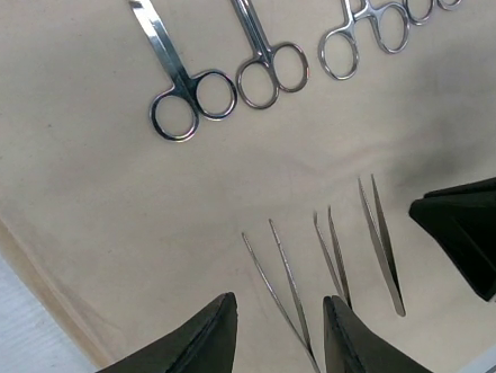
Relative to the end effector, the tweezers located at (382, 248) falls on the right.
The forward offset of the tweezers located at (382, 248) from the gripper's fingertips along the approach axis is 5.6 inches.
